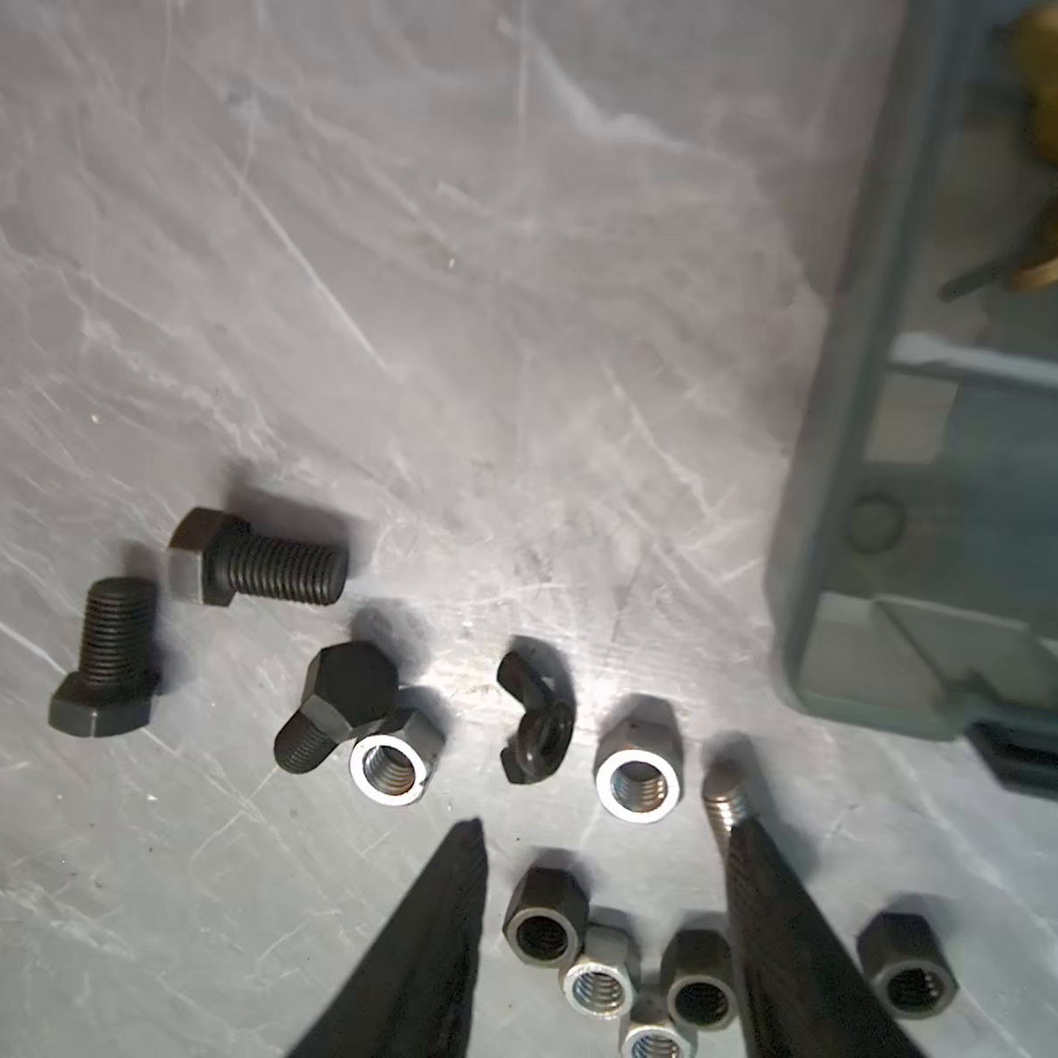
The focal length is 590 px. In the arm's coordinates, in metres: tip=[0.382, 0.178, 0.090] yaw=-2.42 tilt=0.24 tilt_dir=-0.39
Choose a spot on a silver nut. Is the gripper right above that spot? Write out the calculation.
Silver nut: pixel (599, 986)
Spot straight below the gripper: (642, 637)
Offset right in the image ≈ -0.011 m
Offset up in the image ≈ -0.114 m
Image right, in the arm's axes = (cos(yaw), sin(yaw)) = (cos(-2.42), sin(-2.42)) = (-0.751, -0.661)
Image up, in the arm's axes = (-sin(yaw), cos(yaw)) = (0.661, -0.751)
Move = offset right · image right + offset up · image up = -0.011 · (-0.751, -0.661) + (-0.114) · (0.661, -0.751) = (-0.067, 0.093) m
New position = tip + move = (0.382, 0.178) + (-0.067, 0.093) = (0.315, 0.271) m
Distance to move = √((-0.067)² + 0.093²) = 0.115 m
Lined up (within 0.02 m)? 0.115 ≥ 0.02, so no
